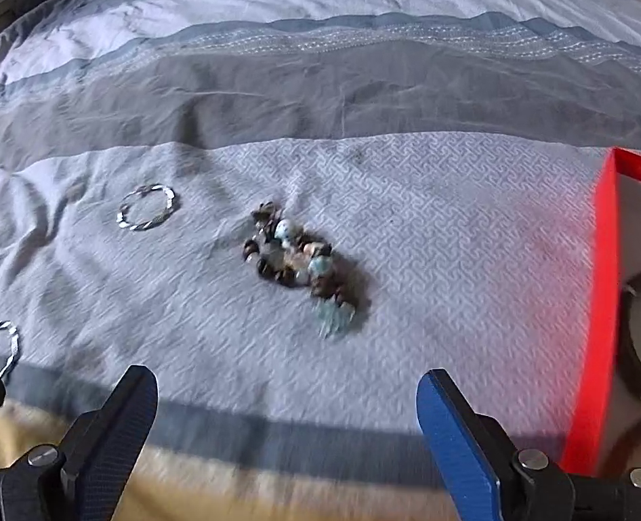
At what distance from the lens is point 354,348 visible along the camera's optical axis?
177 mm

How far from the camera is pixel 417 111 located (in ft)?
0.906

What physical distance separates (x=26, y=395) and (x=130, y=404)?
0.443 feet

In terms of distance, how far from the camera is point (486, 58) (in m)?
0.326

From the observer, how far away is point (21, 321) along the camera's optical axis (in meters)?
0.199

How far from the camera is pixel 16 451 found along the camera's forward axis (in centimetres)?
14.8

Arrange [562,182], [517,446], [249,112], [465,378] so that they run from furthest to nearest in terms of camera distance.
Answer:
1. [249,112]
2. [562,182]
3. [465,378]
4. [517,446]

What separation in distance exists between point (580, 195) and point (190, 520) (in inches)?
10.18

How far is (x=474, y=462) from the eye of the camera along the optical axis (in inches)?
3.06

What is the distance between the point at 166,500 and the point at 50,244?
0.190m

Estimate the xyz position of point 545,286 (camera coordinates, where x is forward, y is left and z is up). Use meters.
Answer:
(0.182, -0.109, -0.012)

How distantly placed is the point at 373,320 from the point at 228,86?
0.251m

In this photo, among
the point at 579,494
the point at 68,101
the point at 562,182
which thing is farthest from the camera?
the point at 68,101

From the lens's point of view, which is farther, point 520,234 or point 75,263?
point 75,263

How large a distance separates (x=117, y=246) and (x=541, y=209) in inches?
9.75

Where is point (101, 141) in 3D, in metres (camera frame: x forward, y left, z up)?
(0.307, 0.183, 0.102)

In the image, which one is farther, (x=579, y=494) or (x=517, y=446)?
(x=517, y=446)

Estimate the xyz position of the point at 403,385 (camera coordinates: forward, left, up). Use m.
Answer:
(0.164, -0.034, -0.051)

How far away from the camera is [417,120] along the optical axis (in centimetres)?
26.9

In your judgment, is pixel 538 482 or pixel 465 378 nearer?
pixel 538 482

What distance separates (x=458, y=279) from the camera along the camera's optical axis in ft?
0.628

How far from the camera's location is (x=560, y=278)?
0.183 meters

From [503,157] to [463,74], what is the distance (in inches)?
4.47
